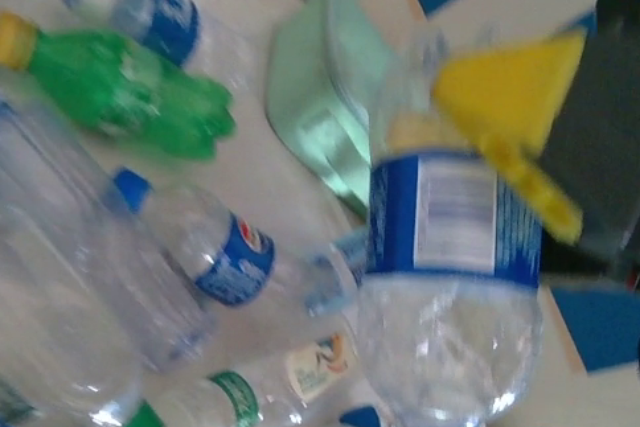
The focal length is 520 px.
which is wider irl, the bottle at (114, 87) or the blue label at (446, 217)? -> bottle
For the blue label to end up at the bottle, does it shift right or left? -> left
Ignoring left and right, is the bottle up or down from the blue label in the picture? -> up
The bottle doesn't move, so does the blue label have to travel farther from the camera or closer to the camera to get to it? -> farther
